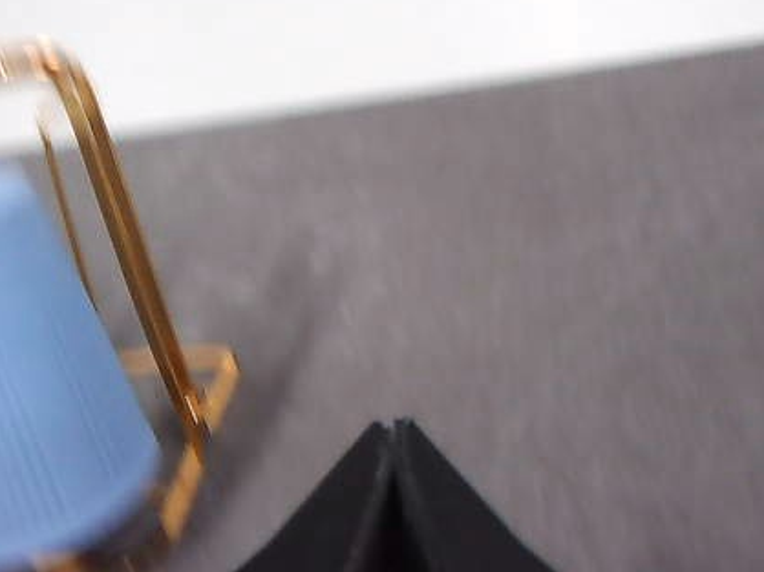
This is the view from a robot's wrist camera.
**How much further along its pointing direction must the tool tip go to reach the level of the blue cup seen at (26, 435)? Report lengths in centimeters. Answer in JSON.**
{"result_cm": 11.7}

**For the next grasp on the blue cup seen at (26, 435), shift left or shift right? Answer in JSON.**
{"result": "left"}

